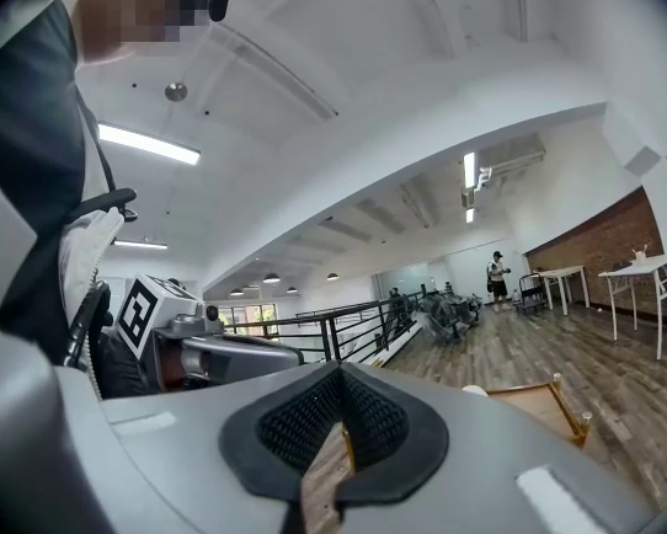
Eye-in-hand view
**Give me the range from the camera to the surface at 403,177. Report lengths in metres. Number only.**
1.624

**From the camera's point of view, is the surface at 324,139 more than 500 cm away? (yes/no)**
No.

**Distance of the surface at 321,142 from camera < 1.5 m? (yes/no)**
No.

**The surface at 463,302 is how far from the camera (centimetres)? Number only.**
329.8

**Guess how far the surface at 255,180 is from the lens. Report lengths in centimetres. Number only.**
318.3

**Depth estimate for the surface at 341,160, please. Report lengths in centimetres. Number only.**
196.5

